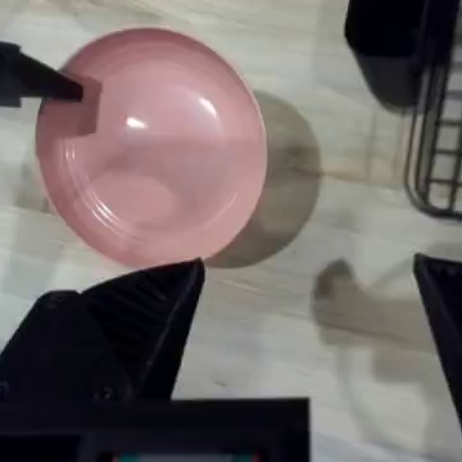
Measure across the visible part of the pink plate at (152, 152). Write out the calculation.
Physical span ≈ 17.2 cm
Edge pixels: (40, 163), (263, 128)
Span in pixels = sqrt((263 - 40)^2 + (163 - 128)^2) = 226 px
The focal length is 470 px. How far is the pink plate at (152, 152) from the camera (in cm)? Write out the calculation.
Depth = focal length * physical span / span in pixels = 470 * 17.2 / 226 = 35.8 cm
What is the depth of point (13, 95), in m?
0.286
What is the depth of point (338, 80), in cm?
45.8
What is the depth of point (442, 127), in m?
0.433
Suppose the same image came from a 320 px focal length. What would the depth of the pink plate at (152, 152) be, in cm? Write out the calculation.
Depth = focal length * physical span / span in pixels = 320 * 17.2 / 226 = 24.4 cm
